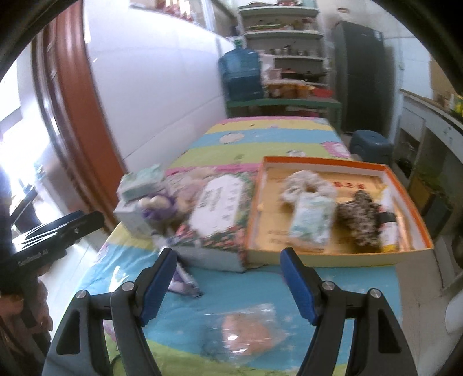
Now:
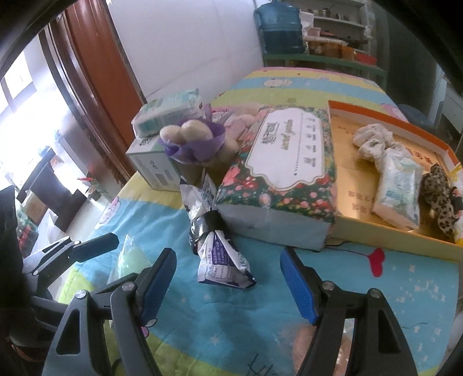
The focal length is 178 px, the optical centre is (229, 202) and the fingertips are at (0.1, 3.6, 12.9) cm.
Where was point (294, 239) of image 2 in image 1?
[222, 266]
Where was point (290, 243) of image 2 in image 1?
[221, 269]
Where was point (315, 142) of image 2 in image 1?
[233, 203]
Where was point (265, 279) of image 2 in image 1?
[207, 291]
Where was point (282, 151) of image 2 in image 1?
[210, 212]
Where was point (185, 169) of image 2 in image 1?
[155, 225]
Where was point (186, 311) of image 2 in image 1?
[160, 314]
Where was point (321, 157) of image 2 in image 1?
[234, 213]
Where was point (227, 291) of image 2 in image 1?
[185, 300]
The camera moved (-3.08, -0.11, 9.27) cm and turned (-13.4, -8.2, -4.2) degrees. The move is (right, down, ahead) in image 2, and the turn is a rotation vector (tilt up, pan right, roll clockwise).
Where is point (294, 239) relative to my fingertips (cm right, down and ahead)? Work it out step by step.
In image 1: (222, 266)
Lens distortion: too large to triangulate
Estimated depth ≈ 13.0 cm
Right of the camera ≈ 5.1 cm
Down from the camera ≈ 2.9 cm
Offset = (right, down, depth) − fingertips = (5.1, 2.9, 13.0) − (0.1, 3.6, 12.9) = (5.0, -0.7, 0.1) cm
Between the fingers? maybe
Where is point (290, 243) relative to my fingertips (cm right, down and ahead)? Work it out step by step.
In image 1: (221, 269)
Lens distortion: too large to triangulate
Estimated depth ≈ 13.7 cm
Right of the camera ≈ 5.0 cm
Down from the camera ≈ 3.4 cm
Offset = (right, down, depth) − fingertips = (5.0, 3.4, 13.7) − (0.1, 3.6, 12.9) = (4.9, -0.2, 0.8) cm
Between the fingers? maybe
